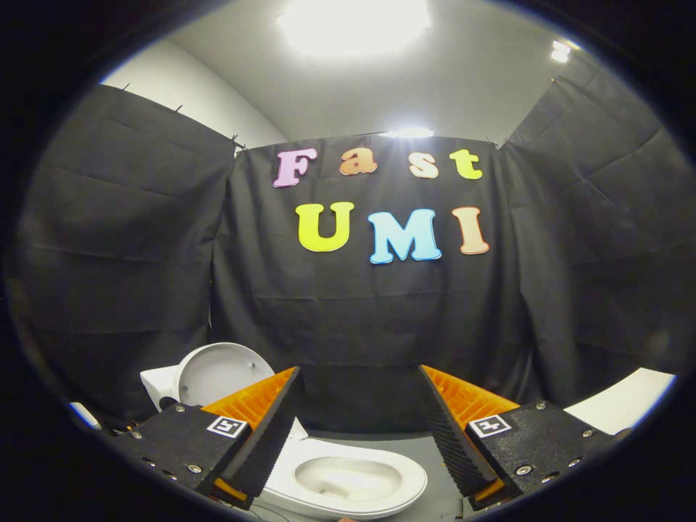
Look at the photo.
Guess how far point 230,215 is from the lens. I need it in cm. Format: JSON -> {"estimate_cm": 136.4}
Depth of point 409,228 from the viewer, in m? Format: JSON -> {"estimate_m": 1.206}
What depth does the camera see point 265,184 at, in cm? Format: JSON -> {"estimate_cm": 145.1}
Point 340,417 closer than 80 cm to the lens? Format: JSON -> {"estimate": false}
